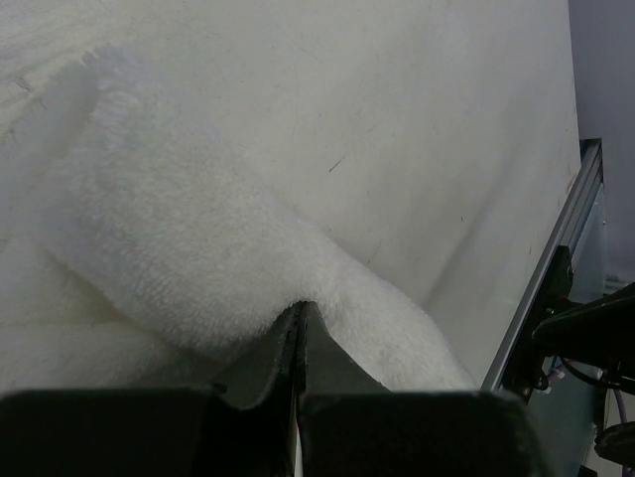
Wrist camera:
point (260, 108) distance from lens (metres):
0.159
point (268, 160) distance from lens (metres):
0.165
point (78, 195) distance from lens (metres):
0.105
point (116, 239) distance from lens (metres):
0.108
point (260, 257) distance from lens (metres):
0.131
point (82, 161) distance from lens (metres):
0.106
